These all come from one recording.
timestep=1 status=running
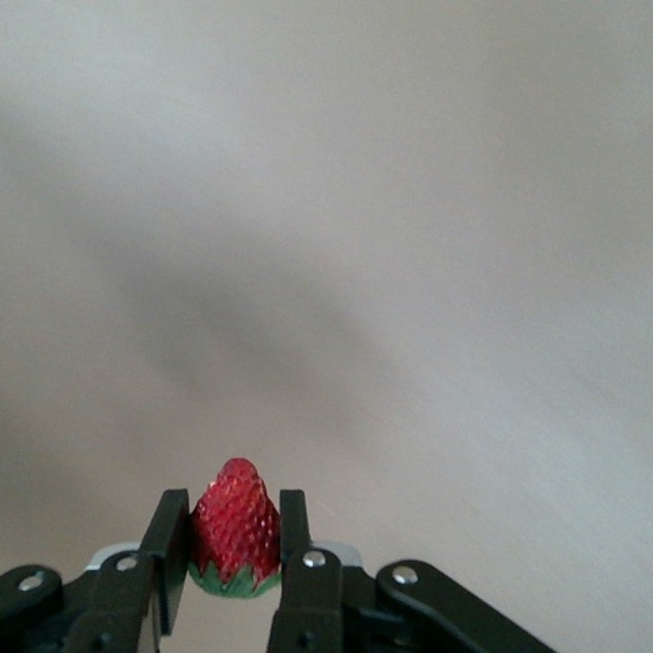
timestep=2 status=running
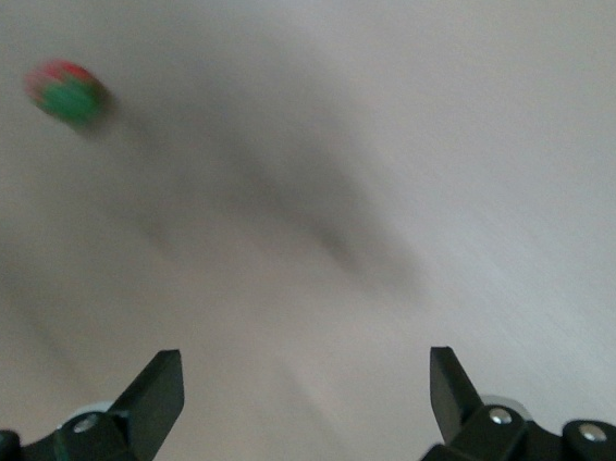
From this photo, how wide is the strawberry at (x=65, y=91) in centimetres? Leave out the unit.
3.1
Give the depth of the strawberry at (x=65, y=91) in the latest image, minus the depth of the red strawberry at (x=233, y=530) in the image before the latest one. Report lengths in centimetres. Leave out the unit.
8.5
